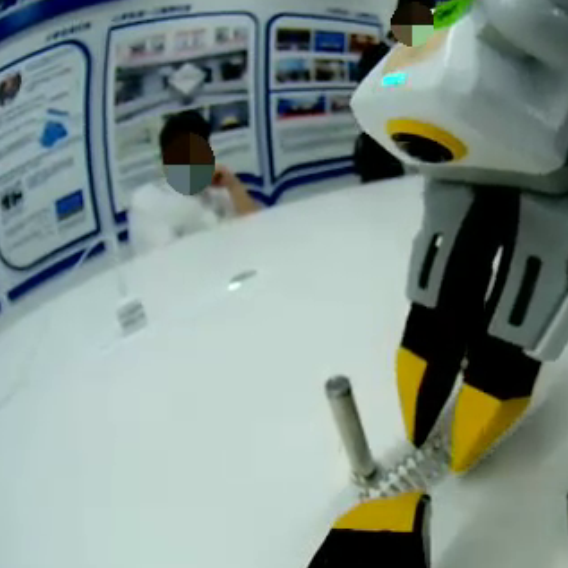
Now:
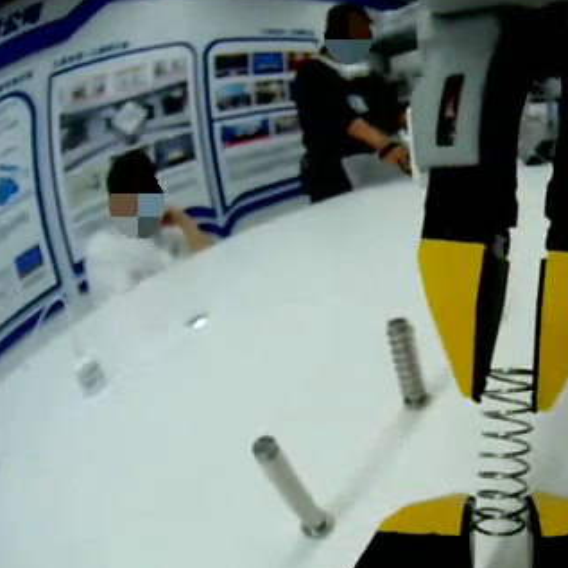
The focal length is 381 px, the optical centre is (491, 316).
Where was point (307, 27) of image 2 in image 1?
[371, 11]
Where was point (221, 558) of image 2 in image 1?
[254, 499]
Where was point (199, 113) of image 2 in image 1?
[257, 83]
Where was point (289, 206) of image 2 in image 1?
[339, 184]
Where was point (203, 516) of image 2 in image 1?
[239, 458]
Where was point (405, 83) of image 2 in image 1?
hidden
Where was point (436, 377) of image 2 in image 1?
hidden
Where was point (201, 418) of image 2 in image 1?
[245, 367]
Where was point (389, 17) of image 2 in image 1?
hidden
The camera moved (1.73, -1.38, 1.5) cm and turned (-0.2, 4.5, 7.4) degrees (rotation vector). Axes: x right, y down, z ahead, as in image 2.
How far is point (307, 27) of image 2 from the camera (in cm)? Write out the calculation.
Same point in image 1: (371, 11)
Lens distortion: too large to triangulate
Depth: about 184.4 cm
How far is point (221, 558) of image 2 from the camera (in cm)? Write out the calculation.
Same point in image 1: (254, 499)
Lens distortion: too large to triangulate
Depth: about 12.5 cm
